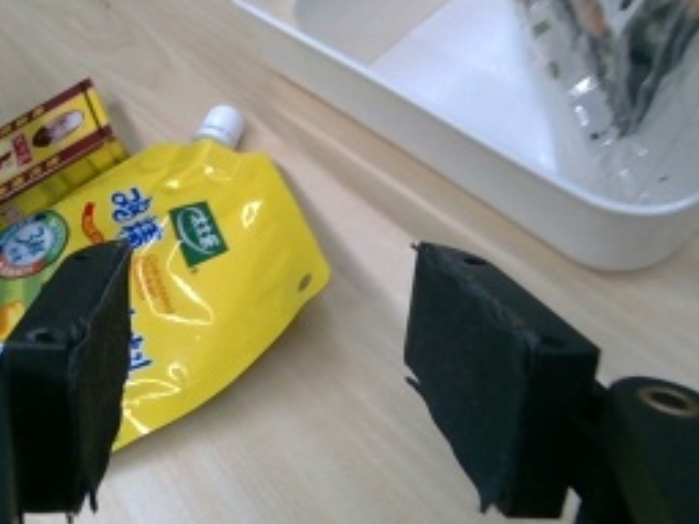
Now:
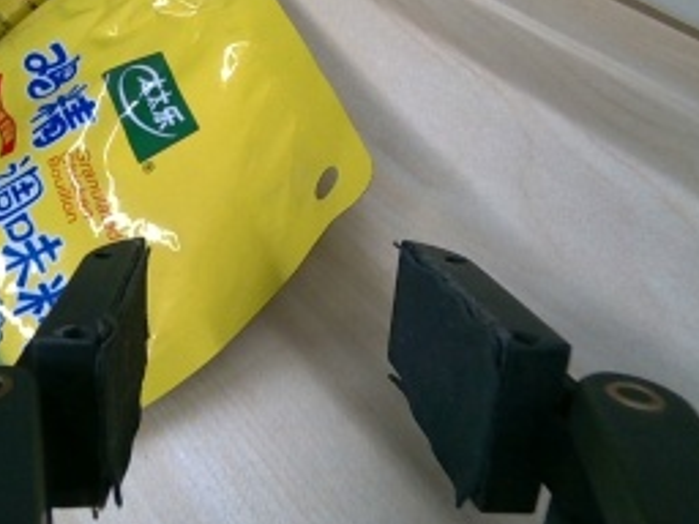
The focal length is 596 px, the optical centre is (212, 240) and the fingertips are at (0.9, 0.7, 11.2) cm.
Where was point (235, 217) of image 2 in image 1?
[248, 302]
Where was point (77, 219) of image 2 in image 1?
[146, 299]
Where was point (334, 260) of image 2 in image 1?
[306, 338]
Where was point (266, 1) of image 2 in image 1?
[275, 177]
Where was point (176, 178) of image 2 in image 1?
[211, 278]
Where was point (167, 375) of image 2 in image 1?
[191, 400]
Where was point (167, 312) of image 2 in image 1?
[200, 360]
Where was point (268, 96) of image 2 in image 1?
[274, 234]
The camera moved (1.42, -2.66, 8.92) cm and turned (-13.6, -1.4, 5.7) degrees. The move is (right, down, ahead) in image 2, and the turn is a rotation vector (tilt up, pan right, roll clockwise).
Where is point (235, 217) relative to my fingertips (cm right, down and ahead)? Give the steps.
Same point in image 1: (248, 302)
Lens distortion: small
Corrected for the turn = (248, 302) rotated by (13.6, 1.4, -5.7) degrees = (262, 155)
Shift in y = 155 - 217 = -62 px
Pixels from centre = 155 - 240 = -85 px
Depth = (focal length × move down - pixels from centre × move ahead) / shift = (596 × (-2.66) - (-85) × 8.92) / (-62) = (-1585.36 - (-758.2)) / (-62) = -827.16 / (-62) = 13.3 cm
Right of the camera = (x - centre x) × depth / focal length = (235 - 212) × 13.3 / 596 = 0.5 cm
Down from the camera = (y - centre y) × depth / focal length = (217 - 240) × 13.3 / 596 = -0.5 cm
From the fingertips = (right, down, depth) - fingertips = (0.5, -0.5, 13.3) - (0.9, 0.7, 11.2) = (-0.4, -1.2, 2.1) cm
If I closed now, would that point be between the fingertips? no
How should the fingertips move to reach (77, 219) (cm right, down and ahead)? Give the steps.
Same point in image 1: (146, 299)
Lens distortion: small
Corrected for the turn = (146, 299) rotated by (13.6, 1.4, -5.7) degrees = (160, 163)
Shift in x = 160 - 77 = 83 px
Pixels from centre = 160 - 212 = -52 px
Depth = (focal length × move right - pixels from centre × move ahead) / shift = (596 × 1.42 - (-52) × 8.92) / 83 = (846.32 - (-463.84)) / 83 = 1310.16 / 83 = 15.8 cm
Right of the camera = (x - centre x) × depth / focal length = (77 - 212) × 15.8 / 596 = -3.6 cm
Down from the camera = (y - centre y) × depth / focal length = (219 - 240) × 15.8 / 596 = -0.6 cm
From the fingertips = (right, down, depth) - fingertips = (-3.6, -0.6, 15.8) - (0.9, 0.7, 11.2) = (-4.5, -1.3, 4.6) cm
If I closed now, would that point be between the fingertips? no
